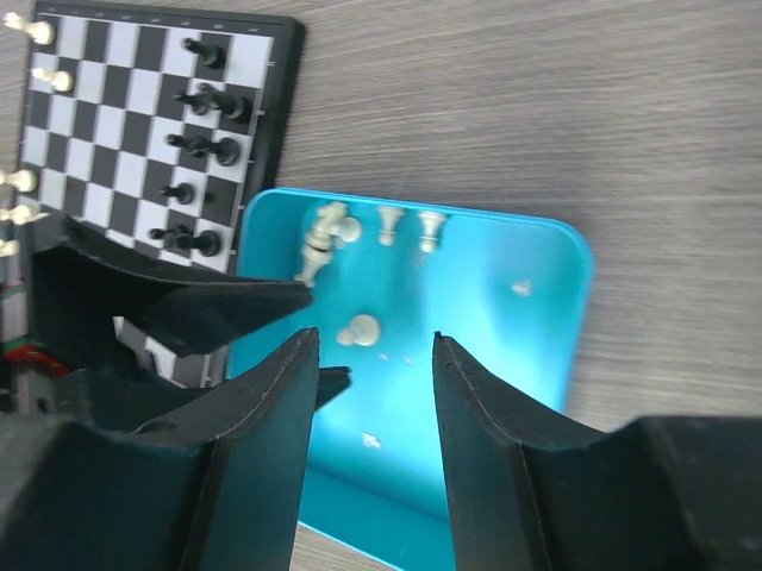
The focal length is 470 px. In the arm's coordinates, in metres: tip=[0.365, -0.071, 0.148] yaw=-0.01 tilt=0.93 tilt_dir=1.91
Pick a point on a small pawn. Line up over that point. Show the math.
Small pawn: at (363, 330)
Spot straight below the gripper: (472, 313)
Error right in the image ≈ -0.067 m
Error up in the image ≈ -0.013 m
Image right, in the arm's axes = (cos(yaw), sin(yaw)) = (cos(-0.01), sin(-0.01)) = (1.000, -0.010)
Image up, in the arm's axes = (-sin(yaw), cos(yaw)) = (0.010, 1.000)
Move = error right × image right + error up × image up = -0.067 × (1.000, -0.010) + (-0.013) × (0.010, 1.000) = (-0.067, -0.012) m
Target = tip + move = (0.365, -0.071) + (-0.067, -0.012) = (0.298, -0.083) m
Distance to move = √((-0.067)² + (-0.012)²) = 0.068 m
Lined up before moving (within 0.02 m)? 0.068 ≥ 0.02, so no
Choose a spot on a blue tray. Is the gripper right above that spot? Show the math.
Blue tray: at (504, 282)
Spot straight below the gripper: (472, 313)
Error right in the image ≈ 0.018 m
Error up in the image ≈ 0.018 m
Image right, in the arm's axes = (cos(yaw), sin(yaw)) = (cos(-0.01), sin(-0.01)) = (1.000, -0.010)
Image up, in the arm's axes = (-sin(yaw), cos(yaw)) = (0.010, 1.000)
Move = error right × image right + error up × image up = 0.018 × (1.000, -0.010) + 0.018 × (0.010, 1.000) = (0.018, 0.018) m
Target = tip + move = (0.365, -0.071) + (0.018, 0.018) = (0.383, -0.053) m
Distance to move = √(0.018² + 0.018²) = 0.025 m
Lined up (within 0.02 m)? 0.025 ≥ 0.02, so no
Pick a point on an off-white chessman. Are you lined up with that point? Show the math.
Off-white chessman: at (41, 32)
Spot straight below the gripper: (472, 313)
Error right in the image ≈ -0.363 m
Error up in the image ≈ 0.223 m
Image right, in the arm's axes = (cos(yaw), sin(yaw)) = (cos(-0.01), sin(-0.01)) = (1.000, -0.010)
Image up, in the arm's axes = (-sin(yaw), cos(yaw)) = (0.010, 1.000)
Move = error right × image right + error up × image up = -0.363 × (1.000, -0.010) + 0.223 × (0.010, 1.000) = (-0.361, 0.227) m
Target = tip + move = (0.365, -0.071) + (-0.361, 0.227) = (0.004, 0.156) m
Distance to move = √((-0.361)² + 0.227²) = 0.426 m
Lined up (within 0.02 m)? 0.426 ≥ 0.02, so no
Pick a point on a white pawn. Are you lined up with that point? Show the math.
White pawn: at (62, 82)
Spot straight below the gripper: (472, 313)
Error right in the image ≈ -0.340 m
Error up in the image ≈ 0.180 m
Image right, in the arm's axes = (cos(yaw), sin(yaw)) = (cos(-0.01), sin(-0.01)) = (1.000, -0.010)
Image up, in the arm's axes = (-sin(yaw), cos(yaw)) = (0.010, 1.000)
Move = error right × image right + error up × image up = -0.340 × (1.000, -0.010) + 0.180 × (0.010, 1.000) = (-0.338, 0.183) m
Target = tip + move = (0.365, -0.071) + (-0.338, 0.183) = (0.027, 0.112) m
Distance to move = √((-0.338)² + 0.183²) = 0.384 m
Lined up (within 0.02 m)? 0.384 ≥ 0.02, so no
